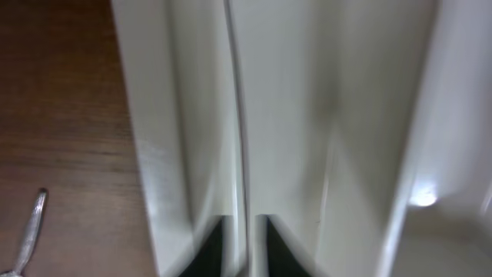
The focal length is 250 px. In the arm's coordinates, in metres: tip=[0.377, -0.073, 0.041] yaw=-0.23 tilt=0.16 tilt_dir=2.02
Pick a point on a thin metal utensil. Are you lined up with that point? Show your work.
Thin metal utensil: at (33, 228)
Where the gripper would land: (254, 169)
Gap right in the image ≈ -0.157 m
Gap up in the image ≈ -0.056 m
Image right, in the arm's axes = (cos(yaw), sin(yaw)) = (cos(-0.23), sin(-0.23)) = (0.974, -0.228)
Image up, in the arm's axes = (-sin(yaw), cos(yaw)) = (0.228, 0.974)
Move = gap right × image right + gap up × image up = -0.157 × (0.974, -0.228) + (-0.056) × (0.228, 0.974) = (-0.166, -0.019) m
New position = tip + move = (0.377, -0.073) + (-0.166, -0.019) = (0.211, -0.092) m
Distance to move = √((-0.166)² + (-0.019)²) = 0.167 m
Lined up (within 0.02 m)? 0.167 ≥ 0.02, so no
